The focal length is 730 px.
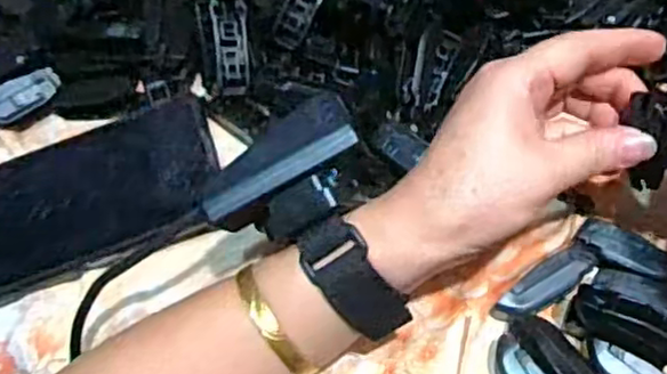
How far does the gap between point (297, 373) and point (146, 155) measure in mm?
153

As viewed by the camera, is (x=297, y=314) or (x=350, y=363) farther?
(x=350, y=363)

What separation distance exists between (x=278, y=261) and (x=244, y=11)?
0.517 feet

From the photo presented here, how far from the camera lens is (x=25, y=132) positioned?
17.11 inches

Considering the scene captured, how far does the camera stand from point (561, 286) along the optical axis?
33.4cm

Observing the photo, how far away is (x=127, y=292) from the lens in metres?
0.378

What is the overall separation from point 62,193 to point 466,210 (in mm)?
228

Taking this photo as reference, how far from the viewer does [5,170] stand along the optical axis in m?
0.416

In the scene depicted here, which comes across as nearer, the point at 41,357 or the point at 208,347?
the point at 208,347

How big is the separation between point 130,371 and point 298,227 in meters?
0.094

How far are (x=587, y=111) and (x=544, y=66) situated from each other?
0.046 meters

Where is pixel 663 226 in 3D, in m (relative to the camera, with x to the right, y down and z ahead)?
(0.171, 0.020, 0.359)

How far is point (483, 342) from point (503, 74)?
12.8cm

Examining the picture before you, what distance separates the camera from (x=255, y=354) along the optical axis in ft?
1.028

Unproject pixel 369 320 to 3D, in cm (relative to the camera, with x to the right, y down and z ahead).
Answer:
(1.6, 5.7, 30.4)

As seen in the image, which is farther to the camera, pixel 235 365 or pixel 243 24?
pixel 243 24

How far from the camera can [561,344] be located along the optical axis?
32.1 cm

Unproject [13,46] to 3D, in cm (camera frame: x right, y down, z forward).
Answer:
(-17.0, -7.4, 43.1)

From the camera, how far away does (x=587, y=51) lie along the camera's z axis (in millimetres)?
296

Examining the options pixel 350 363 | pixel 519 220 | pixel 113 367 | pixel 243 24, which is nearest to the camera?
pixel 519 220

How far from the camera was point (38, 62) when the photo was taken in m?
0.429

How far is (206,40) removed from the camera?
1.344ft

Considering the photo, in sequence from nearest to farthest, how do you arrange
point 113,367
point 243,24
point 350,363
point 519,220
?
1. point 519,220
2. point 113,367
3. point 350,363
4. point 243,24
